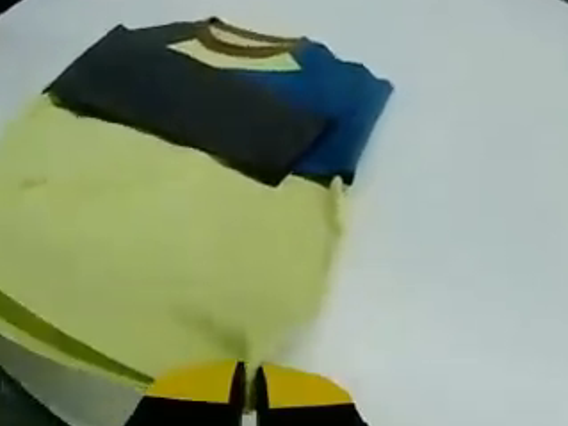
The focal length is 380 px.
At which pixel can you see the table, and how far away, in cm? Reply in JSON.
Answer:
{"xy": [542, 243], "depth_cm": 27.1}

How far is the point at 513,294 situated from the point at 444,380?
0.091 meters

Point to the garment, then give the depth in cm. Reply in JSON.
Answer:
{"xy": [132, 236], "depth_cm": 23.2}

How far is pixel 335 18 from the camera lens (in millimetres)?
459

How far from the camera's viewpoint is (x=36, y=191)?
0.800ft

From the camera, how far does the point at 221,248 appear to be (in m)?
0.237

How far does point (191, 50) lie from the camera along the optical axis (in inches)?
15.20

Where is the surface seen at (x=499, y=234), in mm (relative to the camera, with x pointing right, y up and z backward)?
(178, -20, -274)

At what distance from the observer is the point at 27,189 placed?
0.244 m

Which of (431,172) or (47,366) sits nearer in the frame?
(47,366)

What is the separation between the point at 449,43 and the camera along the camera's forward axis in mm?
446

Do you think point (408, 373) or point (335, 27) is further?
point (335, 27)

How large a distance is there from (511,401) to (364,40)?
0.416 meters

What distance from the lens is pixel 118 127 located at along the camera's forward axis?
311 mm

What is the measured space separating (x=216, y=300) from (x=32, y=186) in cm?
17.9

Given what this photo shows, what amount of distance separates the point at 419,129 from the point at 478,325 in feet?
0.623

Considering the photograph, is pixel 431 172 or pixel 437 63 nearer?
pixel 431 172

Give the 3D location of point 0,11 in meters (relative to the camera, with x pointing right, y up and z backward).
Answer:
(-1.930, 1.390, -1.766)

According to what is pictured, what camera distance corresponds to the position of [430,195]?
29.3 cm
